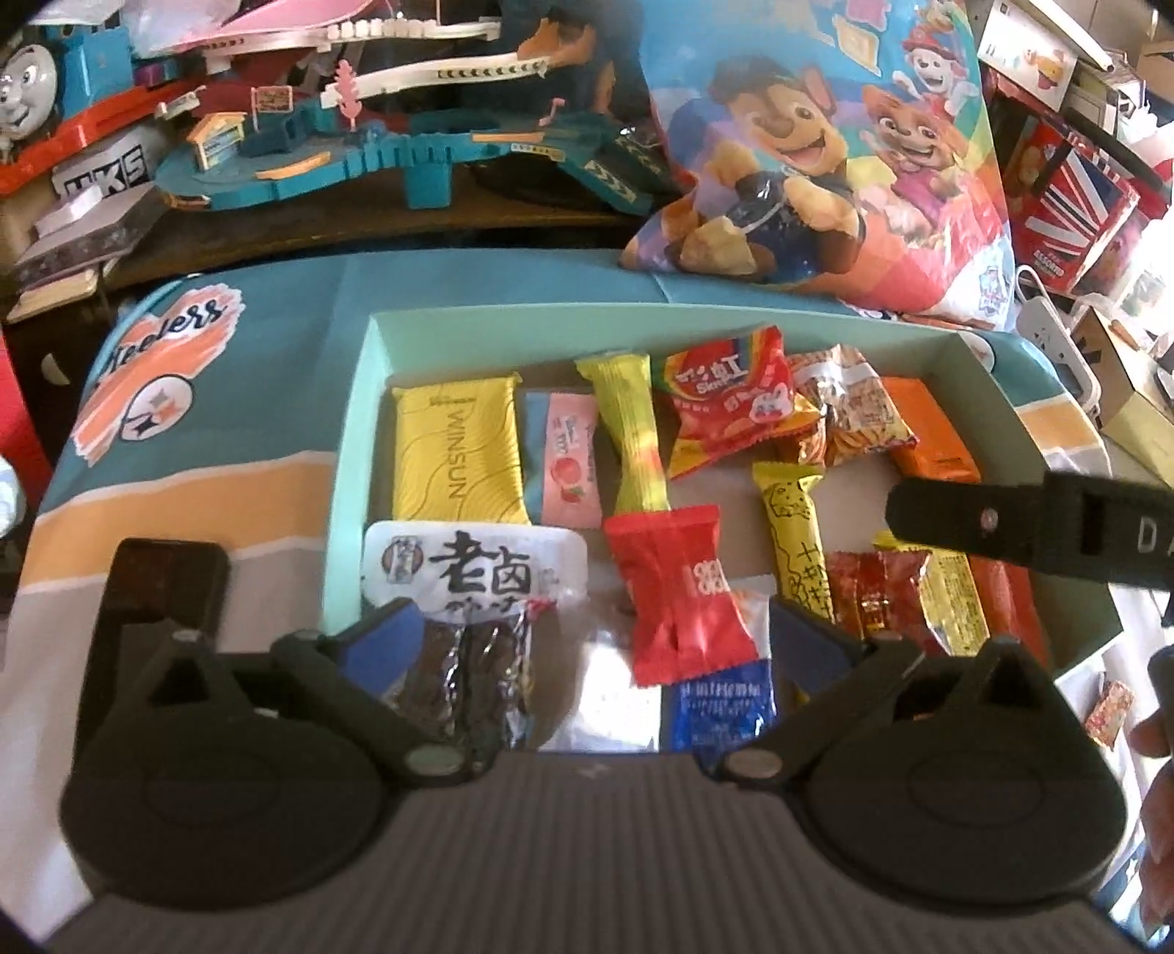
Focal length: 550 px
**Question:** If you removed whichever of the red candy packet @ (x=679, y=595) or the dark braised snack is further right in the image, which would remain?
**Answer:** the dark braised snack

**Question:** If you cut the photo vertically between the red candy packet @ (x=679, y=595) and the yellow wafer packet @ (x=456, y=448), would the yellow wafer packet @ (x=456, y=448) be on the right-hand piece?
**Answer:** no

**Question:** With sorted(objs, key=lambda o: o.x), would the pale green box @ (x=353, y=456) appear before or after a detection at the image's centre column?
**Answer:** before

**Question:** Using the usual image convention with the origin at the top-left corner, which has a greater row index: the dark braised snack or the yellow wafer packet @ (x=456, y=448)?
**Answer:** the dark braised snack

